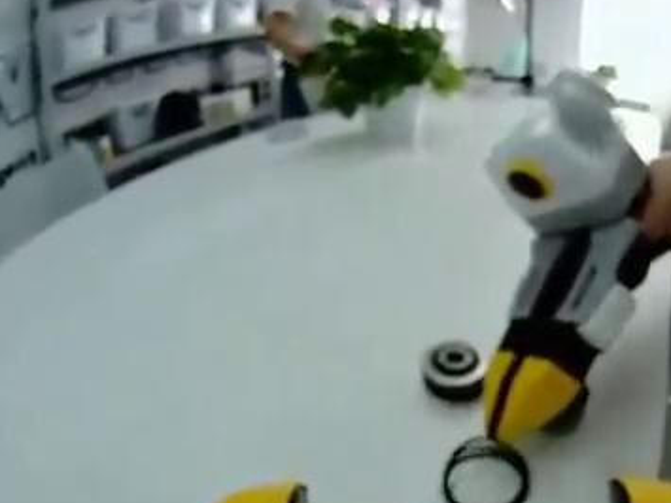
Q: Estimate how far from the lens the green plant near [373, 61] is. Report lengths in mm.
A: Looks like 800mm.
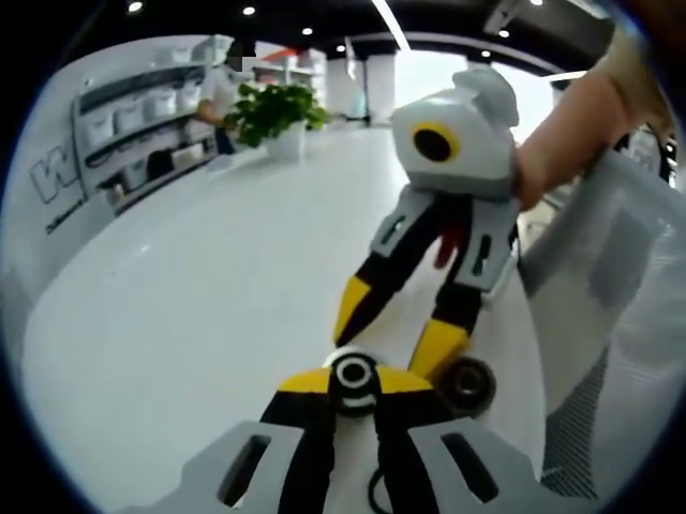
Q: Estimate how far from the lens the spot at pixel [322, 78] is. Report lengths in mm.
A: Looks like 3294mm.
